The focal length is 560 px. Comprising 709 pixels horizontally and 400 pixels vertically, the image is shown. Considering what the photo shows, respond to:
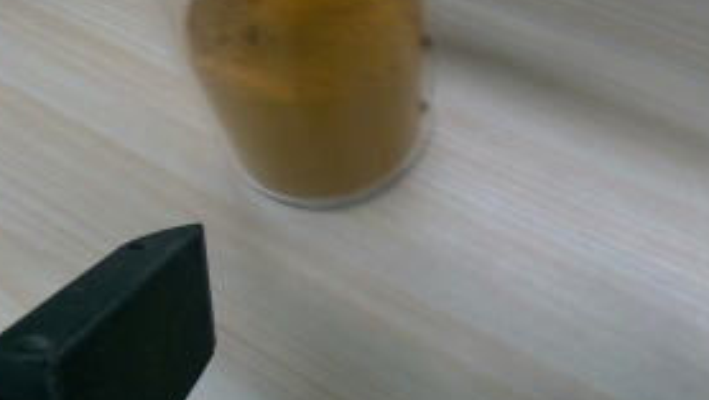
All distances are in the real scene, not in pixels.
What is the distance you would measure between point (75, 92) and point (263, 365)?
0.492 feet

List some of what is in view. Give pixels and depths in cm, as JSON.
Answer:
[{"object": "orange jar", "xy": [314, 67], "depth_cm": 15.2}]

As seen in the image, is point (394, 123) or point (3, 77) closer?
point (394, 123)

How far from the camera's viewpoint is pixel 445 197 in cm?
21.0

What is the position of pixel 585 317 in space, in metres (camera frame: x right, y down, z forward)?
(0.079, 0.040, 0.181)

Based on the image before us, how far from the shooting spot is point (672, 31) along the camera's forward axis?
9.50 inches

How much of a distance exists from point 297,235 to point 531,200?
0.292ft

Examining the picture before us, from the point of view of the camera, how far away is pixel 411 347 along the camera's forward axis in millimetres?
182

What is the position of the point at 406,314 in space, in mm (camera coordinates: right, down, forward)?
(18, 39, 188)

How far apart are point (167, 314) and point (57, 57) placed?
0.223 m

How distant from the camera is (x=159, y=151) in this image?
23.2 cm

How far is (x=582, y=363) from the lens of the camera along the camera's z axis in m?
0.174

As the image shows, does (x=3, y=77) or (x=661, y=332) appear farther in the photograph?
(x=3, y=77)

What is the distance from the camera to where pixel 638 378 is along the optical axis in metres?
0.169

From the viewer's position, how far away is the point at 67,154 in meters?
0.236

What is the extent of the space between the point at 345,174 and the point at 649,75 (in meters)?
0.144

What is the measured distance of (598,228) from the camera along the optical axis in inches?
7.75

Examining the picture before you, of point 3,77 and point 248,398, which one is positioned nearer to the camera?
point 248,398
